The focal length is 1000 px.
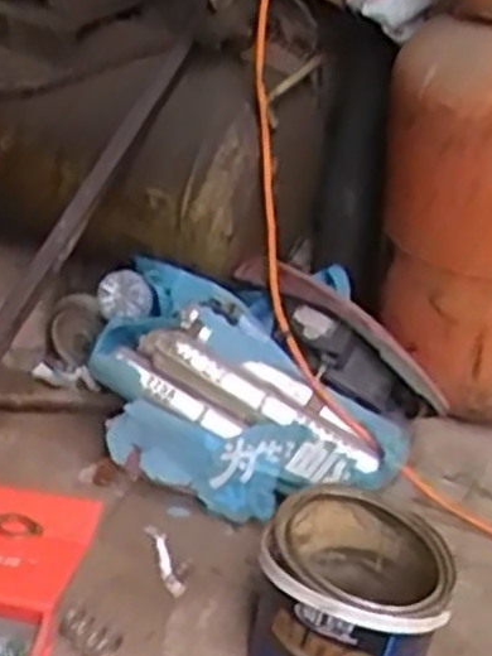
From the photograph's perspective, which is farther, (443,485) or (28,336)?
(28,336)

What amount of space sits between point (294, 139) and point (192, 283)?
0.935ft

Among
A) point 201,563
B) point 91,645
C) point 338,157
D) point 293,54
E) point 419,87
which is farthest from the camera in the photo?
point 338,157

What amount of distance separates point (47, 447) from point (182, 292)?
0.240 meters

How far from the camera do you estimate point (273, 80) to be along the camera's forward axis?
126.4 cm

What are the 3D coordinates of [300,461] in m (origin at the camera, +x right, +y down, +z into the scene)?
(0.058, 0.140, 1.043)

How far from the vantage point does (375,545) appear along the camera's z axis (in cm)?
92.8

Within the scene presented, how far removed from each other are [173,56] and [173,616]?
0.630 meters

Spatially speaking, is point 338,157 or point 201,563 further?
point 338,157

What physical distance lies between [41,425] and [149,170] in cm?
32.3

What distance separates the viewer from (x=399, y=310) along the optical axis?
1.212 m

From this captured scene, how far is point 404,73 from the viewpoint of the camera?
117.7 centimetres

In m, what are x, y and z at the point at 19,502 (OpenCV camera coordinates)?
(-0.241, 0.186, 1.045)

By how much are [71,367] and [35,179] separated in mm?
243

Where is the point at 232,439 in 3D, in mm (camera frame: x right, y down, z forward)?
(-14, 119, 1054)

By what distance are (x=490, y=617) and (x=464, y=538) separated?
0.361 feet

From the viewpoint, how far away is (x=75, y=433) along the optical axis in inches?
44.86

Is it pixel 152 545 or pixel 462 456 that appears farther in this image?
pixel 462 456

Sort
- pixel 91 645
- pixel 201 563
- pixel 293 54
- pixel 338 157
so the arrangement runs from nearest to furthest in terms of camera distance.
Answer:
pixel 91 645 < pixel 201 563 < pixel 293 54 < pixel 338 157

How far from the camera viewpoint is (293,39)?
4.044 feet

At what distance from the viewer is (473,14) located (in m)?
1.124

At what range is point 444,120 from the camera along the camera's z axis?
1041 millimetres

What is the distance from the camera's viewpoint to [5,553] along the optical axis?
0.970 metres
